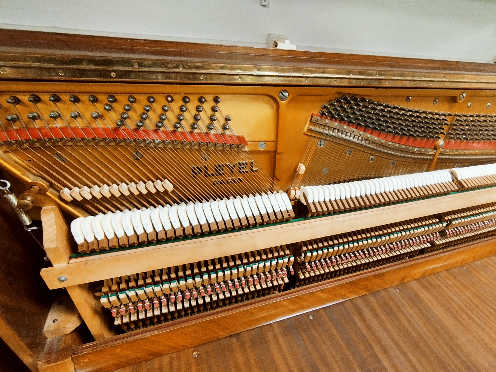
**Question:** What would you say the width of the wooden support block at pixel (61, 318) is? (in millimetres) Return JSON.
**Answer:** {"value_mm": 70}

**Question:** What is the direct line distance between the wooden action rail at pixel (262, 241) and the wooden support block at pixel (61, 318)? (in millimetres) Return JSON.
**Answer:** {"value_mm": 468}

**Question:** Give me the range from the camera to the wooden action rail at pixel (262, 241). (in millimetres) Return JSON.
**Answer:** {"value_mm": 775}

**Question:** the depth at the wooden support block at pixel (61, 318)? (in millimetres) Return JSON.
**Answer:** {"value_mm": 752}

